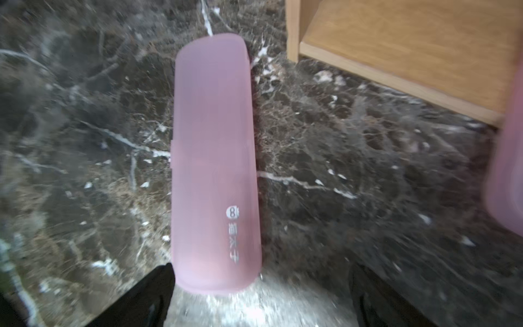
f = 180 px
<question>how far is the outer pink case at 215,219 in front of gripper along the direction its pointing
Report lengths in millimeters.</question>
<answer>roughly 54 millimeters</answer>
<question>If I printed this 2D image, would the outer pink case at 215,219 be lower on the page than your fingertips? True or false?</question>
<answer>false</answer>
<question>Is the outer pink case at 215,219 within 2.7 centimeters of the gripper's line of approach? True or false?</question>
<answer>false</answer>
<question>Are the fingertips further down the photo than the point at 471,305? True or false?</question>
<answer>false</answer>
